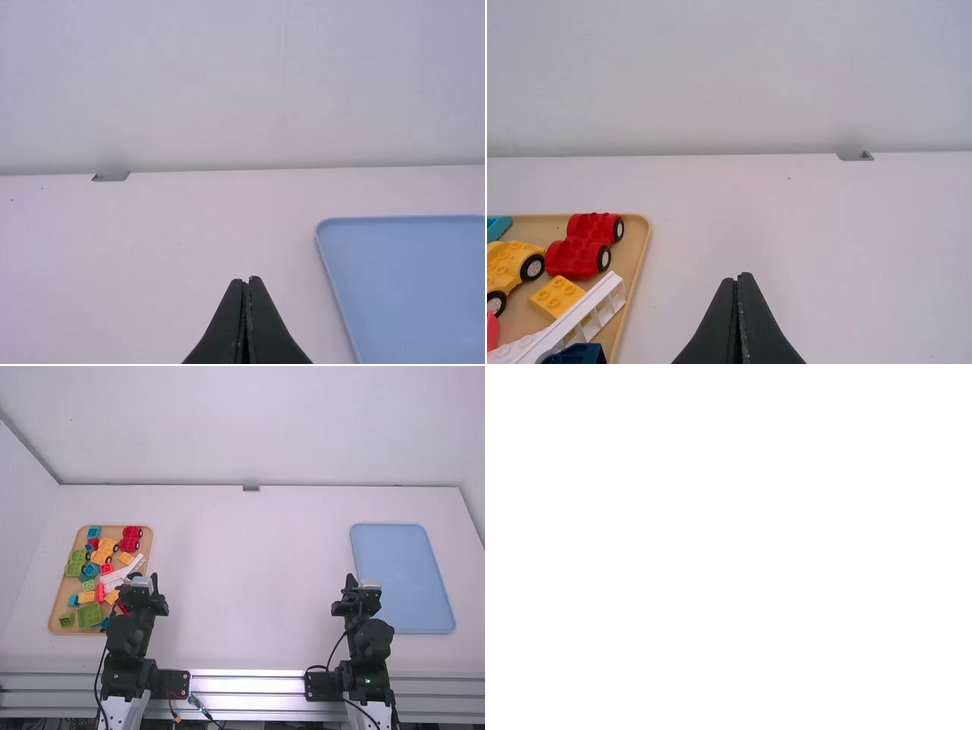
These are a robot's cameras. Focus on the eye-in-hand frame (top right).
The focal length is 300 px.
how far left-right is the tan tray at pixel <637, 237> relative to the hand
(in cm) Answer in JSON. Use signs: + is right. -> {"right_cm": -12.4}
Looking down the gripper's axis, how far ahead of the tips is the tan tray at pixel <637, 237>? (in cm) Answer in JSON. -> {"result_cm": 23.3}
